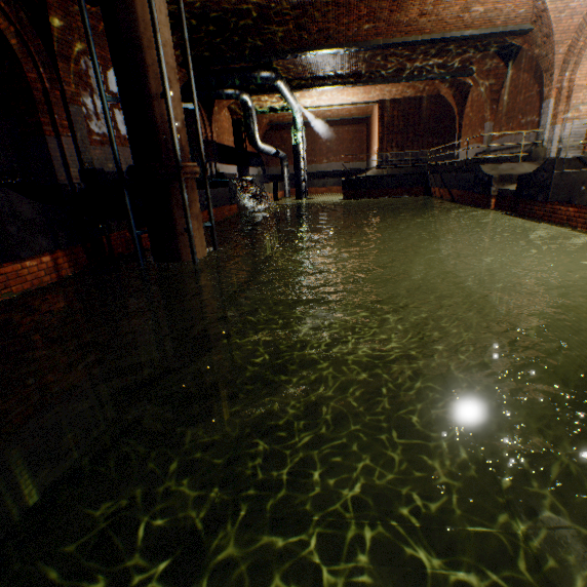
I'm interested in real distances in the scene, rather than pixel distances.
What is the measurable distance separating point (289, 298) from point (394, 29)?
10.6 metres

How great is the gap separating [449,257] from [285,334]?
354 inches

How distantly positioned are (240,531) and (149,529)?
1458 mm

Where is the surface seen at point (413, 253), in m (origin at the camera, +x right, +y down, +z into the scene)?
(7.47, -2.46, 20.27)

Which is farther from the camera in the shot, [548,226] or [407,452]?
[548,226]

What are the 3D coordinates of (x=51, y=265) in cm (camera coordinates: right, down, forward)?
(-393, -46, 548)

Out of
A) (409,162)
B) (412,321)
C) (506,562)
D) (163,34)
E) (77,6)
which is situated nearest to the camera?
(506,562)

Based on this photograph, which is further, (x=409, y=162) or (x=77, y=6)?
(x=409, y=162)

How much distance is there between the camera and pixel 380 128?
20.7 meters

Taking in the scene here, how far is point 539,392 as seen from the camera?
7268mm

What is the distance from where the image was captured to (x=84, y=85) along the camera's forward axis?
30.3 feet

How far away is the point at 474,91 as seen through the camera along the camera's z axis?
58.5 ft

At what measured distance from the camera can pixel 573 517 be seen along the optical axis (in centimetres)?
492

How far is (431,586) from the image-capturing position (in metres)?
4.50

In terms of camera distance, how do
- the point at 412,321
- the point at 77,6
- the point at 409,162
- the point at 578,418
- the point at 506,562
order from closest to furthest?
the point at 506,562 < the point at 578,418 < the point at 77,6 < the point at 412,321 < the point at 409,162

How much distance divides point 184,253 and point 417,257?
54.1ft

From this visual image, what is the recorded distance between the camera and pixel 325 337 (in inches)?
475

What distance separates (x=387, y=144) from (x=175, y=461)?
21.0 m

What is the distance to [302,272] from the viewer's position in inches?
771

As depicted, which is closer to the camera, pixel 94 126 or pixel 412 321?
pixel 94 126

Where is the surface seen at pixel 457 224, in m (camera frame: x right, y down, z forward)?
(7.28, -3.07, 14.39)

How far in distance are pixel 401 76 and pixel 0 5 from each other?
14.7 m

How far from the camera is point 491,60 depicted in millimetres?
13924
